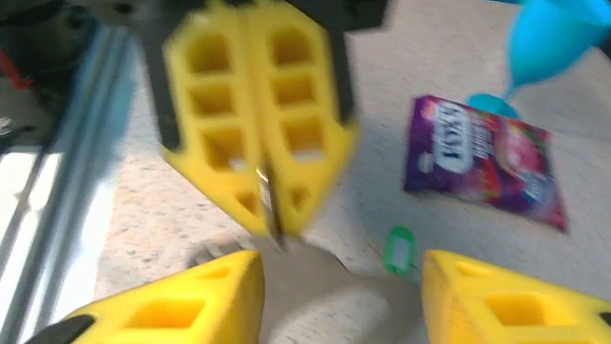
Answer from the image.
1. Rotate the picture 90 degrees clockwise: which edge, top or bottom, is the purple packet at (482, 160) now closer to?
Bottom
2. Is it true that the purple packet at (482, 160) is anywhere but the right half of the image?
No
